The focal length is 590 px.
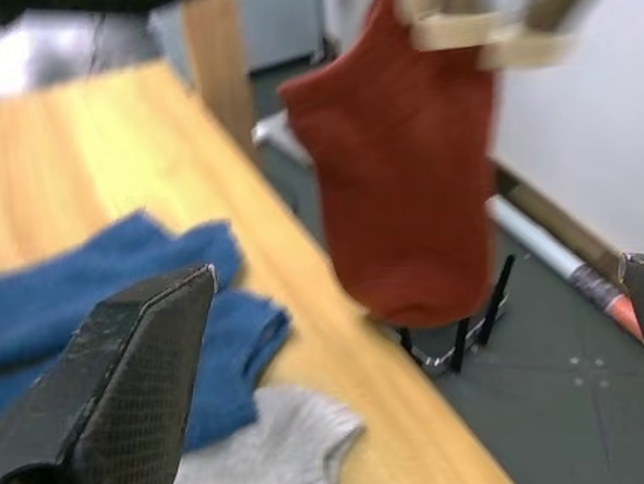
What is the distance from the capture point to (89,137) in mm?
513

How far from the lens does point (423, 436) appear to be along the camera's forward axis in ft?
0.97

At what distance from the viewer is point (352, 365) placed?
32.3 cm

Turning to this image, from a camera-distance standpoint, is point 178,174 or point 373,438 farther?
point 178,174

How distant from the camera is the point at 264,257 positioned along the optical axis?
15.22 inches

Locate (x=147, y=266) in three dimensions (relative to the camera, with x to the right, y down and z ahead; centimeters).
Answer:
(-10.4, 1.4, 36.5)

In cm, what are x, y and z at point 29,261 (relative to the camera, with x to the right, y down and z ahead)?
(-19.1, 1.3, 40.5)

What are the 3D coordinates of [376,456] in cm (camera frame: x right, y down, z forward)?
(2.7, 10.4, 28.9)

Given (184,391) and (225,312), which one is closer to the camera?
(184,391)

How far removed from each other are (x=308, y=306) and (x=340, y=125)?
0.483 ft

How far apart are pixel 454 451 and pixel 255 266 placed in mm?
165

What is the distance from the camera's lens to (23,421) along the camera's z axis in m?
0.07

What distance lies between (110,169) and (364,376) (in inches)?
10.99

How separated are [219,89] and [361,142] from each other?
0.34 meters

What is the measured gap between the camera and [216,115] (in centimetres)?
54.9

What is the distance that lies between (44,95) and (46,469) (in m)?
0.58

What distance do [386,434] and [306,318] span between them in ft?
0.27

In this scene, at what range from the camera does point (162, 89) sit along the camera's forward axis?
571 millimetres

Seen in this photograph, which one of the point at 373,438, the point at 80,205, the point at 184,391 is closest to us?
the point at 184,391

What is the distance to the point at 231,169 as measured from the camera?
18.38 inches

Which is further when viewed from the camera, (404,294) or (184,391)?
(404,294)

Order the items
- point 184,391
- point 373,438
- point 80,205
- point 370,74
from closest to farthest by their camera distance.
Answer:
1. point 184,391
2. point 370,74
3. point 373,438
4. point 80,205

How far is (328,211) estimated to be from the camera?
27.3cm
